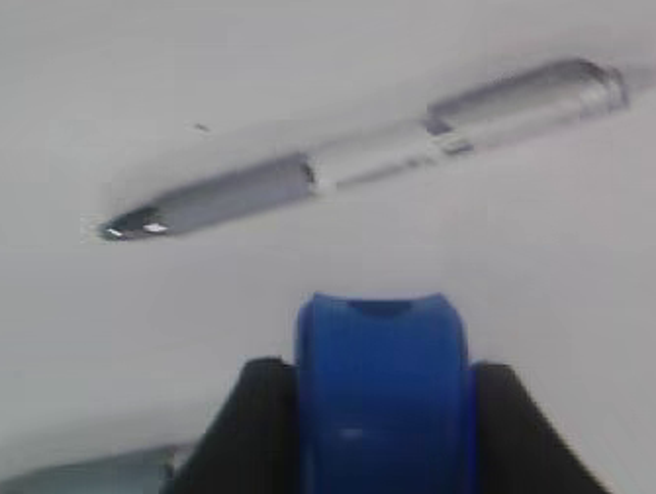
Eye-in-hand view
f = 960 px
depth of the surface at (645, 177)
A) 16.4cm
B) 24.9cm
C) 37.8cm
B) 24.9cm
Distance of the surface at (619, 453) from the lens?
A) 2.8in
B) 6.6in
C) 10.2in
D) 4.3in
C) 10.2in
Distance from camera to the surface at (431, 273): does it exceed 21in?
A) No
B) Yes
A) No
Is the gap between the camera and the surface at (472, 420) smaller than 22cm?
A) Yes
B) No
A) Yes
